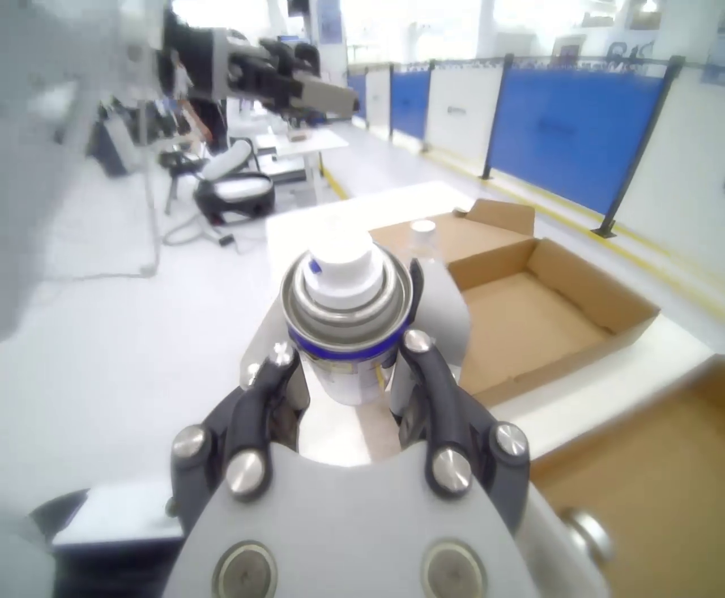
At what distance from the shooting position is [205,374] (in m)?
1.314

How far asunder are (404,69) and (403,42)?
409 millimetres

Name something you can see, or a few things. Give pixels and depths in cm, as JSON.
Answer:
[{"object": "spray can", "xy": [340, 368], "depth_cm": 9.0}]

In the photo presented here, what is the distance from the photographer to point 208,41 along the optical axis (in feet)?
0.625

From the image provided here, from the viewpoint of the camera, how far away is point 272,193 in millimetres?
2610

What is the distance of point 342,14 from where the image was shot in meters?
4.479

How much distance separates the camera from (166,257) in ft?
7.331

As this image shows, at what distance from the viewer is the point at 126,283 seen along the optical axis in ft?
6.564

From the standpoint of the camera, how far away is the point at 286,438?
0.080m

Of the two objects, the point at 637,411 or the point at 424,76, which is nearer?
the point at 637,411

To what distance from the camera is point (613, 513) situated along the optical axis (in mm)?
232

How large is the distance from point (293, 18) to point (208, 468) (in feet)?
21.961

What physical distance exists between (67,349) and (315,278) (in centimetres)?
226.5

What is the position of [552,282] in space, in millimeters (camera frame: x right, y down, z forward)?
(349, -12, 464)

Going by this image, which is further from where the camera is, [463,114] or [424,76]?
[424,76]

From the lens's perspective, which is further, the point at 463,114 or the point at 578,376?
the point at 463,114

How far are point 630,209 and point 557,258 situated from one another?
7.327 ft

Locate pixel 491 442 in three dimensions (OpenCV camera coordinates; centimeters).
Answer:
(3.5, 3.8, 6.6)
